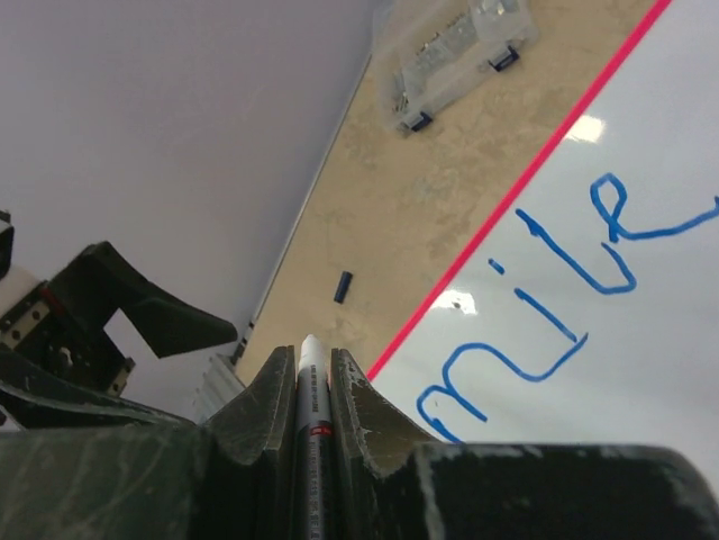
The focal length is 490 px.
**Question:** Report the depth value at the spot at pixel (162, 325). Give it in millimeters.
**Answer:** about 351 millimeters

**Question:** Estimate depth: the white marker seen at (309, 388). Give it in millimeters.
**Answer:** about 116 millimeters

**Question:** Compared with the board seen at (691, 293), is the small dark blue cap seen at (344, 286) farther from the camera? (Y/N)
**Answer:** Y

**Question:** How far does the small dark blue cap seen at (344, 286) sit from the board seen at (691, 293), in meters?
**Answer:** about 0.427 meters

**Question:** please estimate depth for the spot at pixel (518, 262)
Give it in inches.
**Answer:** about 10.7 inches

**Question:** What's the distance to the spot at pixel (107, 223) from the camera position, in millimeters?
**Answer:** about 649 millimeters

